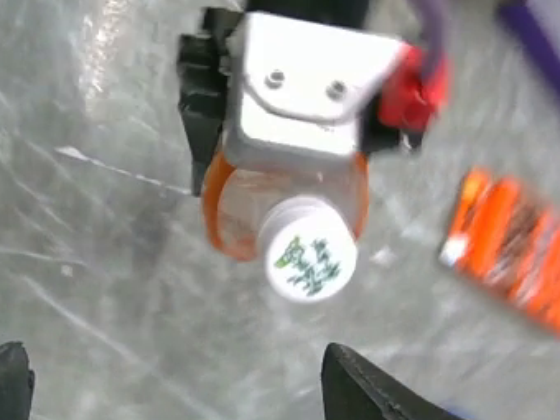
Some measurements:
Is the whitish bottle cap small enough across to fit a 5 centimeters opening? Yes or no?
=> Yes
Please report the distance between the lens and the whitish bottle cap. Report lengths in cm. Roughly is fine. Digits only.
=> 20
